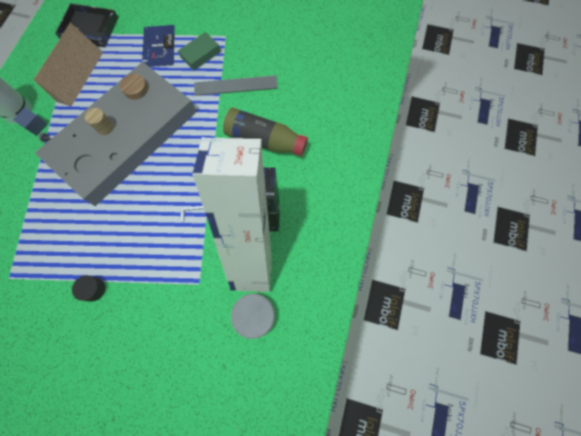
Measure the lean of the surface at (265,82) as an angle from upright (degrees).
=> 90°
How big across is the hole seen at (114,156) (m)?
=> 0.013 m
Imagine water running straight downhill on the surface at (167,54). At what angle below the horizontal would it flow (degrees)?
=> 0°
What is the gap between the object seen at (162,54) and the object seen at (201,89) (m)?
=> 0.054 m
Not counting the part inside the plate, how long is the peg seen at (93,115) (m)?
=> 0.031 m
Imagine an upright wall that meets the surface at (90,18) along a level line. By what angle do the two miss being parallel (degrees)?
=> 89°
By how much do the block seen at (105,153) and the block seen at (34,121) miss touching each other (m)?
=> 0.052 m
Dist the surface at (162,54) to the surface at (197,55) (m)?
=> 0.069 m
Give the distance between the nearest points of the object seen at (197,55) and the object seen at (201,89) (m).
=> 0.024 m
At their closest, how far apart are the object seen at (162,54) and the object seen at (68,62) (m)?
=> 0.066 m
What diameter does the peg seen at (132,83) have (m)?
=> 0.037 m
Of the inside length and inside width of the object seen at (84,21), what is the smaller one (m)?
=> 0.063 m
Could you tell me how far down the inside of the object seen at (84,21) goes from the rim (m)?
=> 0.014 m
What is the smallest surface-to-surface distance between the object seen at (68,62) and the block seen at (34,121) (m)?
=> 0.037 m
